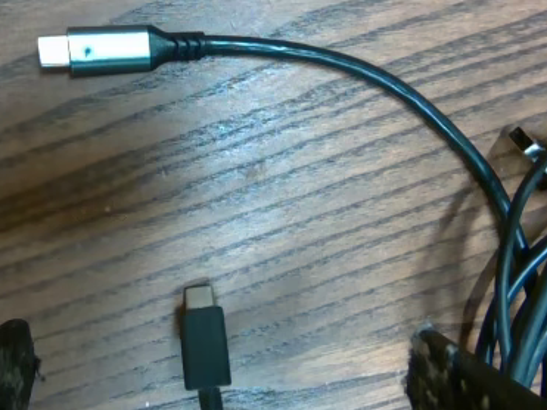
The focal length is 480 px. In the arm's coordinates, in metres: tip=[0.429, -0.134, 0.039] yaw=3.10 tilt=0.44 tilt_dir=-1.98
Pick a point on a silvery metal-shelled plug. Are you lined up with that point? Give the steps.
Silvery metal-shelled plug: at (98, 50)
Going straight down, the gripper lands at: (200, 292)
Offset right in the picture ≈ -0.027 m
Offset up in the picture ≈ 0.065 m
Picture right, in the arm's axes = (cos(yaw), sin(yaw)) = (cos(3.10), sin(3.10)) = (-0.999, 0.042)
Picture up, in the arm's axes = (-sin(yaw), cos(yaw)) = (-0.042, -0.999)
Move = offset right × picture right + offset up × picture up = -0.027 × (-0.999, 0.042) + 0.065 × (-0.042, -0.999) = (0.024, -0.066) m
Goal = tip + move = (0.429, -0.134) + (0.024, -0.066) = (0.453, -0.200) m
Distance to move = √(0.024² + (-0.066)²) = 0.070 m
Lined up (within 0.02 m)? 0.070 ≥ 0.02, so no
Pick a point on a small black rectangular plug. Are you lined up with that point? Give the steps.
Small black rectangular plug: at (204, 342)
Going straight down, the gripper lands at: (200, 292)
Offset right in the picture ≈ 0.000 m
Offset up in the picture ≈ -0.012 m
Picture right, in the arm's axes = (cos(yaw), sin(yaw)) = (cos(3.10), sin(3.10)) = (-0.999, 0.042)
Picture up, in the arm's axes = (-sin(yaw), cos(yaw)) = (-0.042, -0.999)
Move = offset right × picture right + offset up × picture up = 0.000 × (-0.999, 0.042) + (-0.012) × (-0.042, -0.999) = (0.001, 0.012) m
Goal = tip + move = (0.429, -0.134) + (0.001, 0.012) = (0.430, -0.122) m
Distance to move = √(0.001² + 0.012²) = 0.012 m
Lined up (within 0.02 m)? 0.012 < 0.02, so yes
